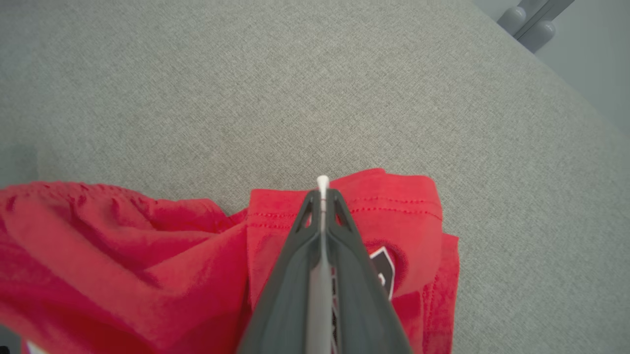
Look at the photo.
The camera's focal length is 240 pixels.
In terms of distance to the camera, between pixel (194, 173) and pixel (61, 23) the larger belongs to pixel (61, 23).
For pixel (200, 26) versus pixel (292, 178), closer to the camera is pixel (292, 178).
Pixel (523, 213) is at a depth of one hundred seventy-four millimetres.
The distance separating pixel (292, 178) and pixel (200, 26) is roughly one hundred forty-seven millimetres.
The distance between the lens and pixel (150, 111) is one hundred seventy-two millimetres.
